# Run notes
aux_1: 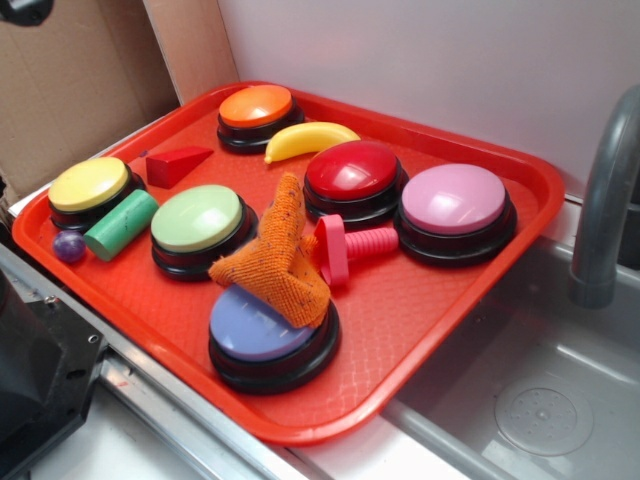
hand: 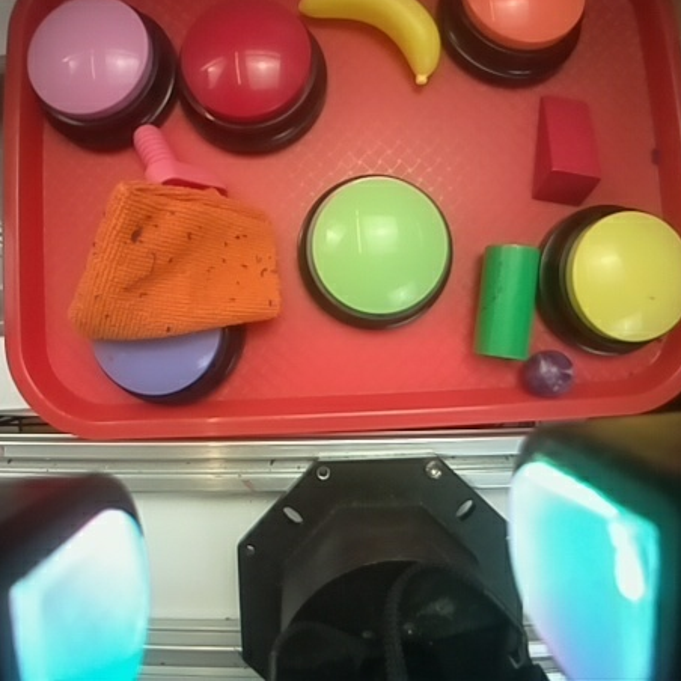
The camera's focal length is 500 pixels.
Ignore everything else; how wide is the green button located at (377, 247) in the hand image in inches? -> 3.2 inches
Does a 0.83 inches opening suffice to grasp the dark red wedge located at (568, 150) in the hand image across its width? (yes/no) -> no
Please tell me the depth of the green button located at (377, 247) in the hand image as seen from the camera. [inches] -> 10.5 inches
